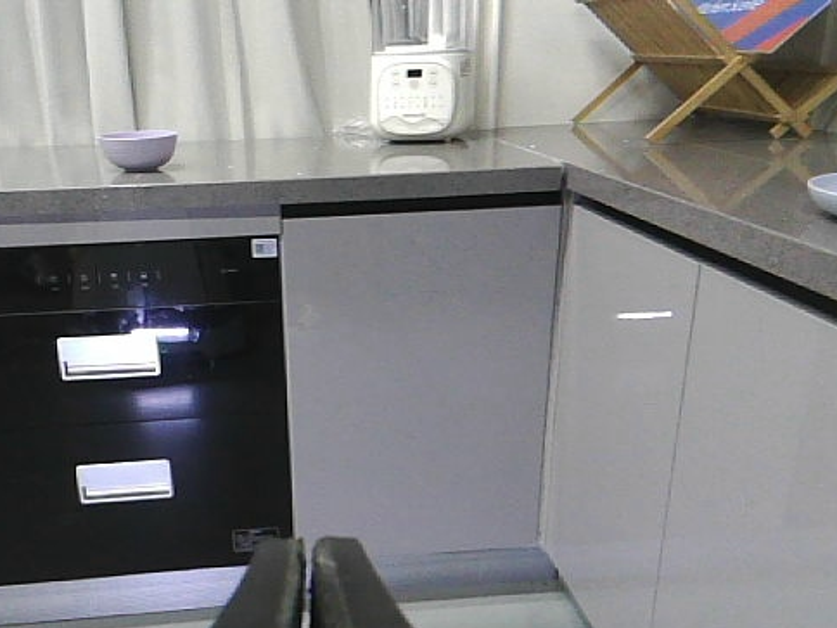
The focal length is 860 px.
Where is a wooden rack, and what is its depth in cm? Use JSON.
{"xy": [692, 59], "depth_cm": 155.1}
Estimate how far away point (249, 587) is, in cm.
10.5
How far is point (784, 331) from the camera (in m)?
0.838
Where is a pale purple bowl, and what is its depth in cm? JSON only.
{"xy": [140, 151], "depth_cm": 141.2}
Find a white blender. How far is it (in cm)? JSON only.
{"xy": [424, 78], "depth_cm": 164.6}
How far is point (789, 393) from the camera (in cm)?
83.7
